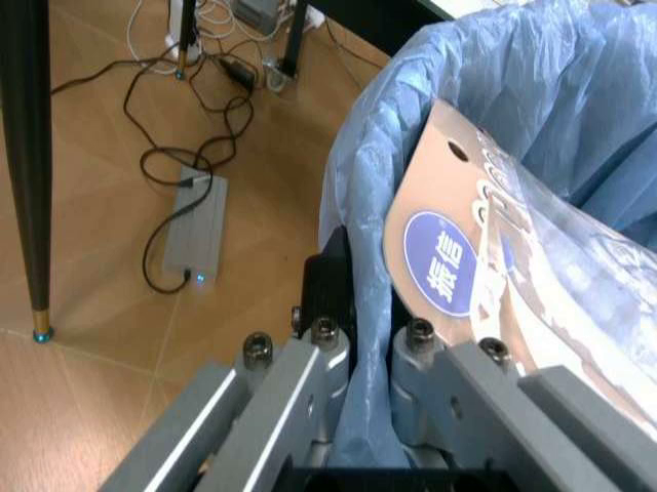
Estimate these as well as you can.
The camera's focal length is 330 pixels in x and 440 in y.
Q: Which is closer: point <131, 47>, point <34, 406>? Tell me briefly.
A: That would be point <34, 406>.
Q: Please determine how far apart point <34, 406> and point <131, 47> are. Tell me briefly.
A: I get 883 millimetres.
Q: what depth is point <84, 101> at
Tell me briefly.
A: 956 millimetres, roughly.
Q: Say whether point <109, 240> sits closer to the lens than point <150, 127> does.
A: Yep.
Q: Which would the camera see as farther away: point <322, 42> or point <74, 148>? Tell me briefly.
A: Looks like point <322, 42>.
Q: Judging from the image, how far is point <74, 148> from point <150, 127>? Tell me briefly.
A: Just about 203 millimetres.
